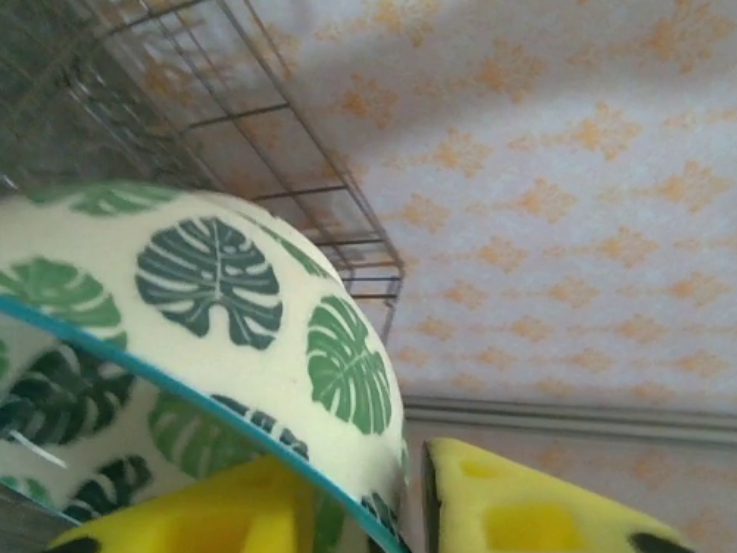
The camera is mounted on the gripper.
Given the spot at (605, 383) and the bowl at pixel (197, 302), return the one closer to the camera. bowl at pixel (197, 302)
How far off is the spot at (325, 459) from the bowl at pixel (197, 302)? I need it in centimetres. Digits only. 2.6
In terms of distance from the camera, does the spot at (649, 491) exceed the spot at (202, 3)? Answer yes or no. Yes.
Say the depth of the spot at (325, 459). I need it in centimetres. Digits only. 7.4
